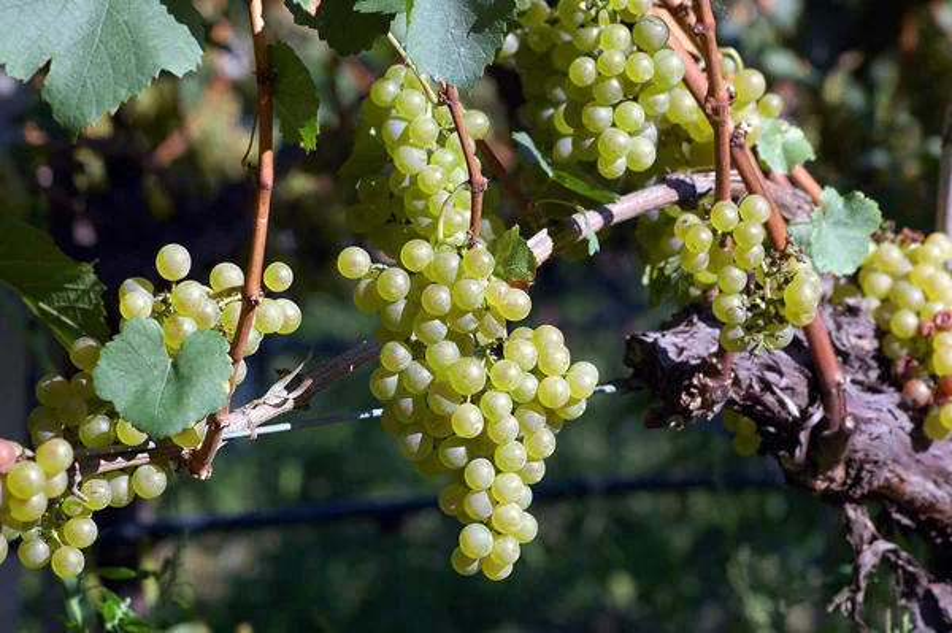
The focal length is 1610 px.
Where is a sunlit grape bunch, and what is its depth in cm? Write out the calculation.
Pixel: (468, 387)
Edges: (418, 238), (519, 552)
Size in pixels = √((519 - 418)² + (552 - 238)²) = 330 px
Real size ≈ 13.6 cm
Distance = focal length × real size / size in pixels = 1610 × 13.6 / 330 = 66.4 cm
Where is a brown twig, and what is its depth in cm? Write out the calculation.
Pixel: (775, 235)
Edges: (670, 0), (851, 429)
Size in pixels = √((851 - 670)² + (429 - 0)²) = 466 px
Real size ≈ 22.3 cm
Distance = focal length × real size / size in pixels = 1610 × 22.3 / 466 = 77.0 cm
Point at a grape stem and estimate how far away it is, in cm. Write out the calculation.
Pixel: (468, 156)
Edges: (445, 81), (478, 238)
Size in pixels = √((478 - 445)² + (238 - 81)²) = 160 px
Real size ≈ 6.6 cm
Distance = focal length × real size / size in pixels = 1610 × 6.6 / 160 = 66.4 cm
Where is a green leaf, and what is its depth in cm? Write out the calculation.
Pixel: (162, 378)
Edges: (94, 373), (227, 381)
Size in pixels = √((227 - 94)² + (381 - 373)²) = 133 px
Real size ≈ 5.1 cm
Distance = focal length × real size / size in pixels = 1610 × 5.1 / 133 = 61.7 cm
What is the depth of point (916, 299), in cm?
81.1
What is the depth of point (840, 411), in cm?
78.3
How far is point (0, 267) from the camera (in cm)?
74.6
